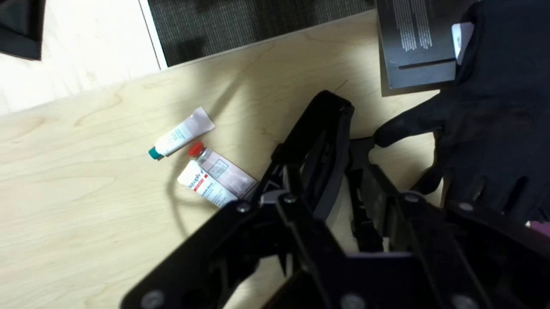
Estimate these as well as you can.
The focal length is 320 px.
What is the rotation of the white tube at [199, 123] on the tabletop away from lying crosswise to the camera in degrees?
32°.
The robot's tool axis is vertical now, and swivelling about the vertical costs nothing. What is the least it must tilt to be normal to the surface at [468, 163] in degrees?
55°.
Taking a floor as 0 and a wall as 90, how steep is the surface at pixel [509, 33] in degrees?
19°.
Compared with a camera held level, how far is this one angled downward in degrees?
75°.
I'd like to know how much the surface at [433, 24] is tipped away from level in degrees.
15°.
